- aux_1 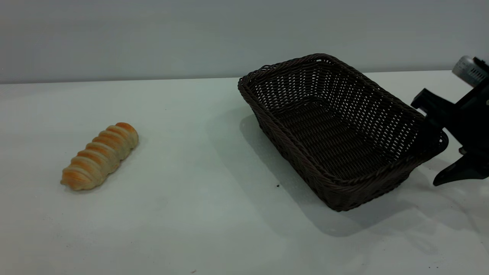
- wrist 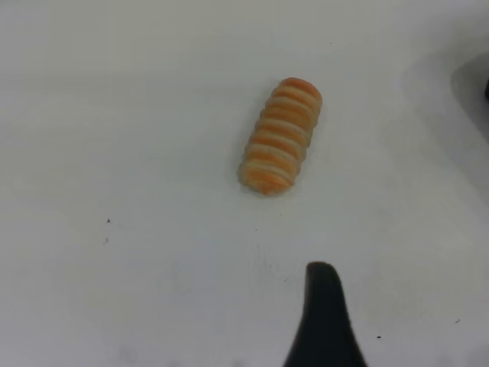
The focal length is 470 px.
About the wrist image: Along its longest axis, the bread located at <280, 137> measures 5.6 inches.
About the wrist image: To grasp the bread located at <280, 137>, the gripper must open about 2.5 inches.
